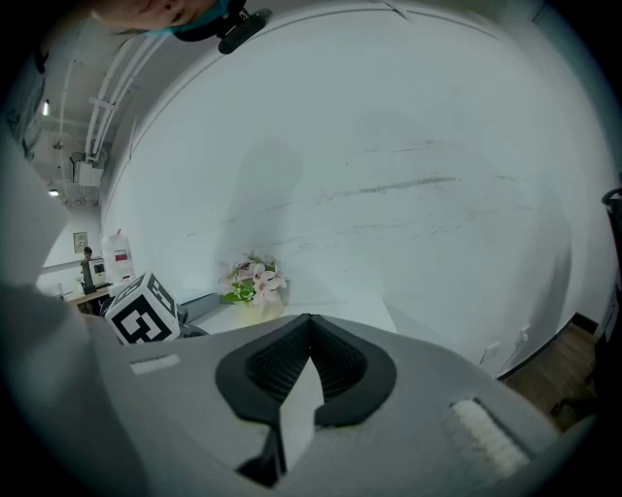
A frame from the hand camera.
I want to know how far the point at column 223, row 291 is from the point at column 302, row 113. Answer in m. -> I'd say 0.685 meters.
I want to know how far the point at column 400, row 168 is from the point at column 350, row 300. Answer in m. -> I'd say 0.384 meters.
I want to know how far the point at column 234, row 211 is from the point at column 354, row 210. Answer in m. -> I'd say 0.378 meters.
What's the z-distance of the point at column 223, row 291 from the camera in m? -> It's roughly 0.512 meters from the lens.
Estimate the camera's range to the point at column 302, row 113. Answer in m. -> Depth: 0.360 meters.
How far back from the lens is the point at column 195, row 313 in m? -> Maybe 0.401 meters.
what depth is the point at column 234, row 211 at
Answer in m. -> It's 0.455 meters away.
